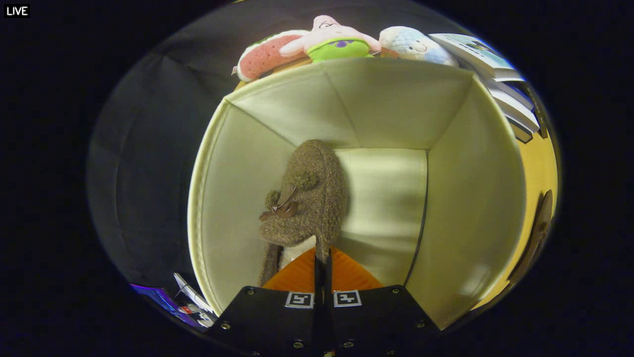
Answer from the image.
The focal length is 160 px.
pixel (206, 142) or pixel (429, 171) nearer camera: Pixel (206, 142)
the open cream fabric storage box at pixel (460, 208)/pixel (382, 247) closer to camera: The open cream fabric storage box at pixel (460, 208)
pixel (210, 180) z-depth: 0.106 m
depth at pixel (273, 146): 0.173 m
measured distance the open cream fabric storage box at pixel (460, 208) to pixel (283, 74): 0.173 m
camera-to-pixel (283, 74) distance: 0.085 m
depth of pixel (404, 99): 0.095 m
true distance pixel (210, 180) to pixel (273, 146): 0.088 m
